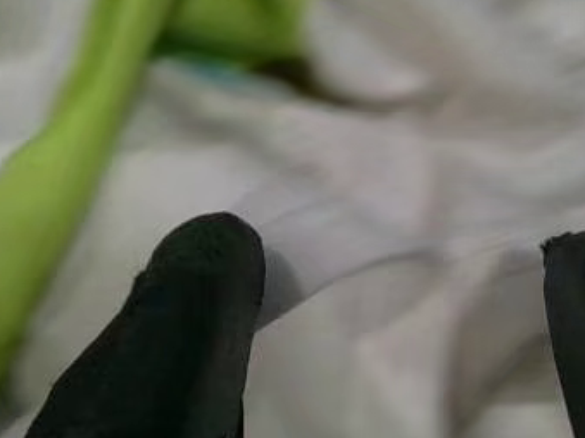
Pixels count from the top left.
Operator: Where along the depth axis is the spot at pixel (x=175, y=156), counting from the camera?
Robot: The estimated depth of the spot at pixel (x=175, y=156) from the camera is 133 millimetres.
Operator: Tell me the distance between the camera and the spot at pixel (x=349, y=209).
Robot: The spot at pixel (x=349, y=209) is at a depth of 124 millimetres.
Operator: Tell me if the spot at pixel (x=344, y=209) is beyond 70 millimetres from the camera. Reply YES or NO.
Robot: YES
Operator: Length of the straight line joining the spot at pixel (x=6, y=150) and the spot at pixel (x=344, y=209)?
Robot: The 3D distance between the spot at pixel (x=6, y=150) and the spot at pixel (x=344, y=209) comes to 65 millimetres.
